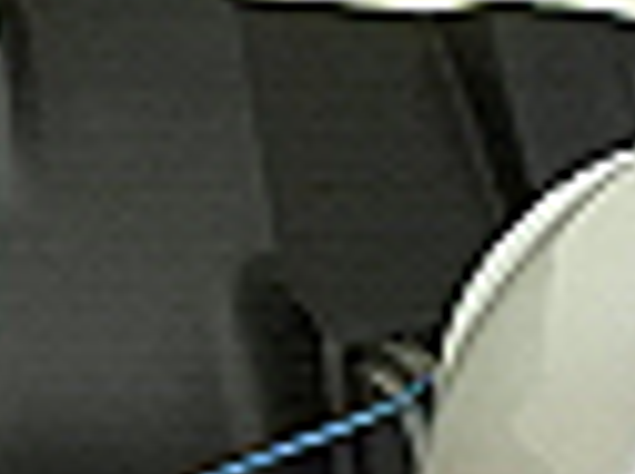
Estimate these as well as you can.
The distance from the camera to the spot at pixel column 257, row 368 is 0.460m.
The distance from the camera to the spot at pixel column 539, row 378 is 0.159m.
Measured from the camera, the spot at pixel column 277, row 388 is 0.455m away.
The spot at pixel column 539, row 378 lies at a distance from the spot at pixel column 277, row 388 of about 0.306m.
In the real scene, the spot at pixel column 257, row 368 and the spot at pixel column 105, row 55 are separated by 0.190m, point to point.
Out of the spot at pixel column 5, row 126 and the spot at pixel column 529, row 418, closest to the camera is the spot at pixel column 529, row 418.
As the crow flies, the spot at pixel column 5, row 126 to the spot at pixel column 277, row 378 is 0.189m.
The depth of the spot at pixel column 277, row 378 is 0.456m.
